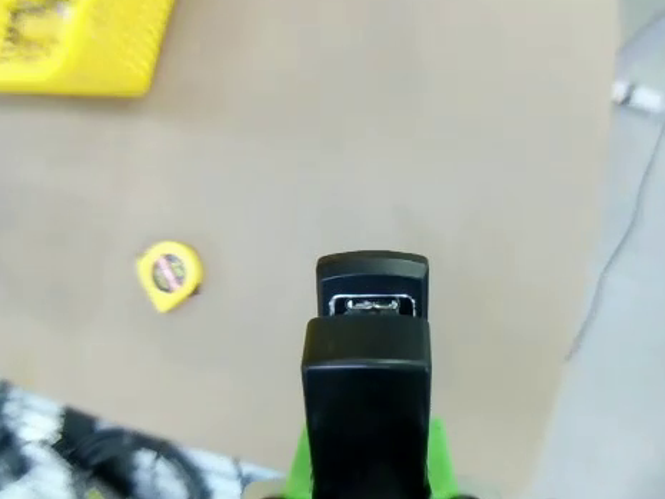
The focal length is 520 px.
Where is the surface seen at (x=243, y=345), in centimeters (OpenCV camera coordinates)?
(-8.9, 9.4, 50.6)

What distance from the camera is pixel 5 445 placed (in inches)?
27.25

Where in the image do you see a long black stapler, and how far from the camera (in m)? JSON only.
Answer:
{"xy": [366, 419], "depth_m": 0.100}

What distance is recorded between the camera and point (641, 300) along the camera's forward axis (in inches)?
51.74

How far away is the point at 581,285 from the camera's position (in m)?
0.46

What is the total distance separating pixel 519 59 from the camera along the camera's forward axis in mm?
469

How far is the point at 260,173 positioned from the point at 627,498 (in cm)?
153.0

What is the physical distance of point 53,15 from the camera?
524 mm

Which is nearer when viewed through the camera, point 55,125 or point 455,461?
point 455,461

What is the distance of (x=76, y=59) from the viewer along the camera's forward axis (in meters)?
0.34

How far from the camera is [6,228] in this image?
54.3 centimetres

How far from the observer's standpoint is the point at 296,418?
0.50 m

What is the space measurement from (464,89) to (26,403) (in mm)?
766

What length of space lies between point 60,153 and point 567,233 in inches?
21.54

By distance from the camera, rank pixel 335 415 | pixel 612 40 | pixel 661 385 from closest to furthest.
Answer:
pixel 335 415 < pixel 612 40 < pixel 661 385

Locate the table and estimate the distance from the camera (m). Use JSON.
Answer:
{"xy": [381, 117], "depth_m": 0.486}

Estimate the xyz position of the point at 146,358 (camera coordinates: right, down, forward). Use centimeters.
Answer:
(-19.9, 11.2, 52.0)

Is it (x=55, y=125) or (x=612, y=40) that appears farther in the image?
(x=55, y=125)

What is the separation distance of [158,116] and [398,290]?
460 millimetres
